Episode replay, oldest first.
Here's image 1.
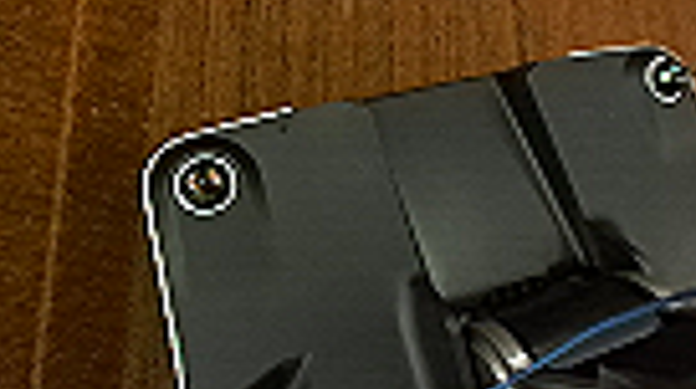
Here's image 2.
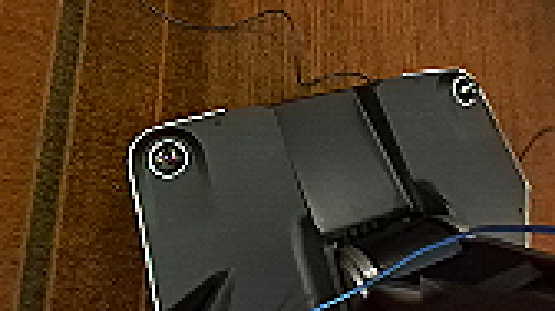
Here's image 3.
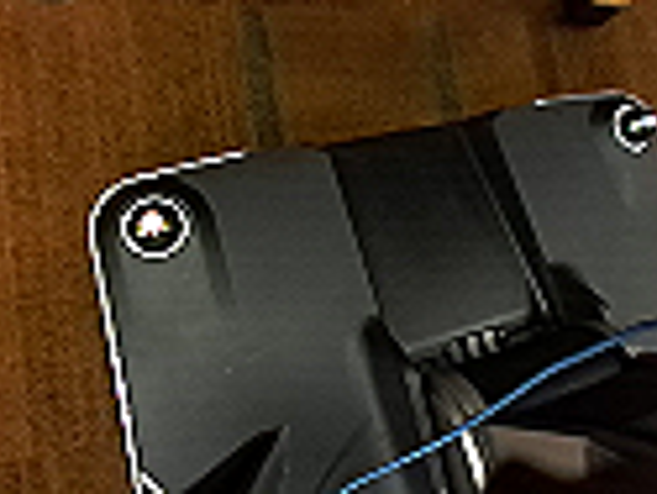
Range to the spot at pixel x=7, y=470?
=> Approx. 61.9 centimetres.
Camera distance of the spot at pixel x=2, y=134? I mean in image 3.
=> Approx. 67.0 centimetres.
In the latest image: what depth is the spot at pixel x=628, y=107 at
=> Approx. 53.9 centimetres.
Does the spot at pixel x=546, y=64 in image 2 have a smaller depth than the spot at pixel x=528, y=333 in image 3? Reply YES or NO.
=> NO.
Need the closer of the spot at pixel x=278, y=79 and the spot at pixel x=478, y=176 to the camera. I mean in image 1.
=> The spot at pixel x=478, y=176.
